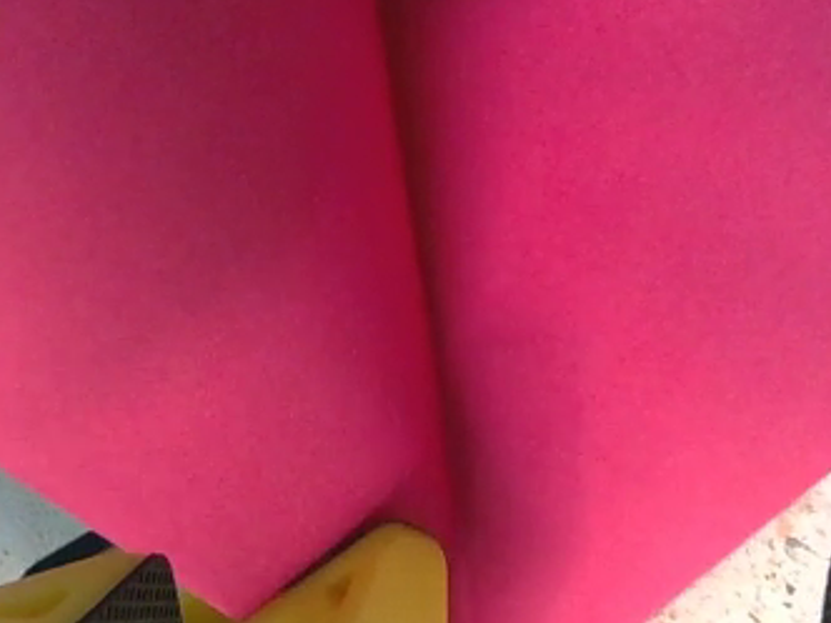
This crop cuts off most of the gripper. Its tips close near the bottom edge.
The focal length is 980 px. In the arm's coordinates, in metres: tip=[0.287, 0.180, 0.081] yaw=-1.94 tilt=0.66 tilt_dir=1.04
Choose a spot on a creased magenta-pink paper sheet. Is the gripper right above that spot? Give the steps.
Creased magenta-pink paper sheet: at (662, 251)
Where the gripper would land: (789, 335)
Offset right in the image: about -0.020 m
Offset up in the image: about 0.010 m
Image right, in the arm's axes = (cos(yaw), sin(yaw)) = (cos(-1.94), sin(-1.94)) = (-0.361, -0.933)
Image up, in the arm's axes = (-sin(yaw), cos(yaw)) = (0.933, -0.361)
Move = offset right * image right + offset up * image up = -0.020 * (-0.361, -0.933) + 0.010 * (0.933, -0.361) = (0.017, 0.015) m
Target = tip + move = (0.287, 0.180) + (0.017, 0.015) = (0.304, 0.195) m
Distance to move = sqrt(0.017^2 + 0.015^2) = 0.023 m
Lined up (within 0.02 m)? 0.023 >= 0.02, so no
